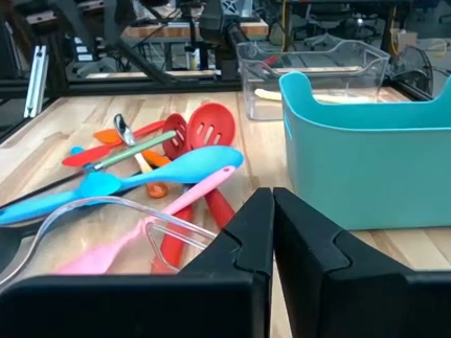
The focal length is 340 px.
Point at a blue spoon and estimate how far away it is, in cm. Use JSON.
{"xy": [204, 160], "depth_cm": 39.3}
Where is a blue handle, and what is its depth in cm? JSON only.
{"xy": [32, 207], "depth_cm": 34.5}
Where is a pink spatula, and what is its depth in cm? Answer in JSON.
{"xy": [93, 263], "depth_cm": 29.2}
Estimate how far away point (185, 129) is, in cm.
45.6
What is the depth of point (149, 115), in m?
0.627
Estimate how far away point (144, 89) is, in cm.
73.9
